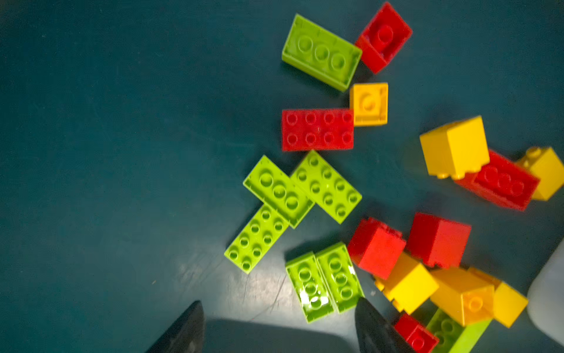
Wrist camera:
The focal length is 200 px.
For the yellow brick at x=455, y=146 to end up at the green brick at x=322, y=54, does it shift right or left?
1. right
2. left
=> 2
As seen in the frame, should the green brick at x=322, y=54 be carried up or down to reach the yellow brick at x=455, y=146?
1. down
2. up
=> 1
From the red lego at x=384, y=36, in which camera directions and by how much does the green brick at x=322, y=54 lie? Left/right, up/down, forward/back please.
1. 52 millimetres right, 9 millimetres down, 9 millimetres forward
2. 52 millimetres left, 9 millimetres down, 9 millimetres forward
=> 2
